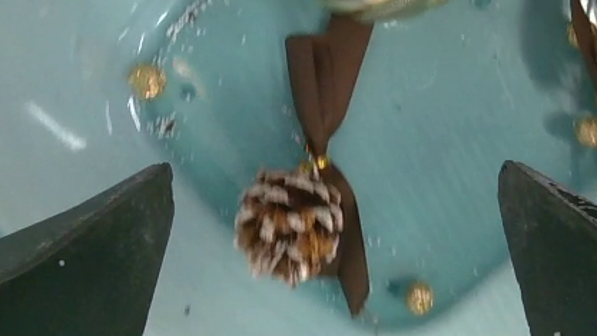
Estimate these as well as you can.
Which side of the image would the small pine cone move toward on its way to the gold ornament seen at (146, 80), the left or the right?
Left
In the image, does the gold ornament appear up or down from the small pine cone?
Up
